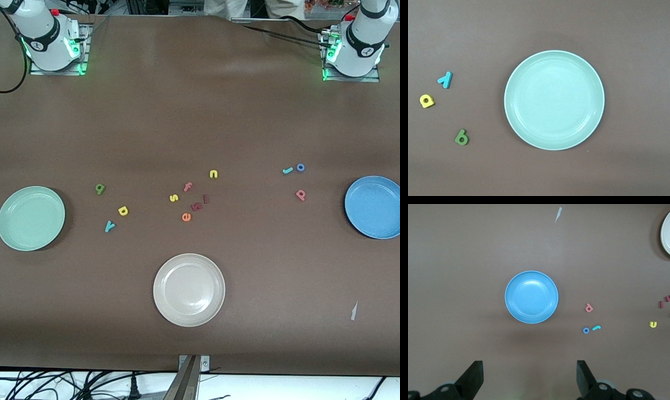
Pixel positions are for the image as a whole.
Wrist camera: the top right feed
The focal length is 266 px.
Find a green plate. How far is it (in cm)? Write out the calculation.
Position in the image: (554, 100)
Opposite edges: (503, 100), (604, 100)
Apparent size = 604 - 503 = 101 px
Physical size ≈ 19.9 cm
Depth = focal length * physical size / apparent size = 266 * 19.9 / 101 = 52.4 cm
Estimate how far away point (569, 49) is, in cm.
53.0
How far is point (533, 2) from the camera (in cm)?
51.6
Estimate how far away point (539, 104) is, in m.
0.545
